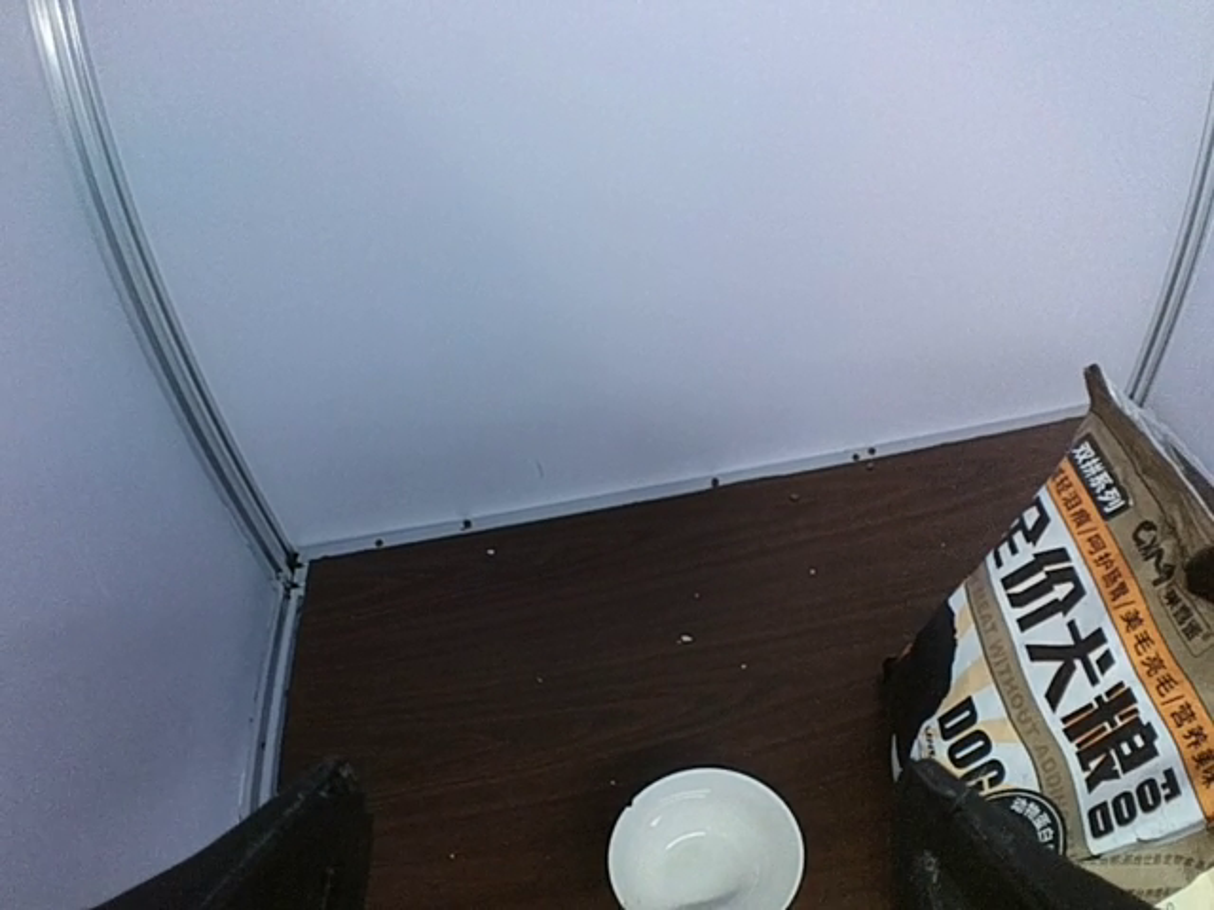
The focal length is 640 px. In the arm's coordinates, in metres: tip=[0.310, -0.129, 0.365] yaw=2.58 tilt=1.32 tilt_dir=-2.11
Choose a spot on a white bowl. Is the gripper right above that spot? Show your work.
White bowl: pixel (706, 838)
Going straight down, the gripper lands: below the image
Gap right in the image: about 0.031 m
Gap up in the image: about 0.103 m
Image right, in the arm's axes = (cos(yaw), sin(yaw)) = (cos(2.58), sin(2.58)) = (-0.846, 0.533)
Image up, in the arm's axes = (-sin(yaw), cos(yaw)) = (-0.533, -0.846)
Move = gap right * image right + gap up * image up = 0.031 * (-0.846, 0.533) + 0.103 * (-0.533, -0.846) = (-0.081, -0.071) m
New position = tip + move = (0.310, -0.129) + (-0.081, -0.071) = (0.229, -0.200) m
Length of the move = sqrt((-0.081)^2 + (-0.071)^2) = 0.108 m
Lined up (within 0.02 m)? 0.108 >= 0.02, so no
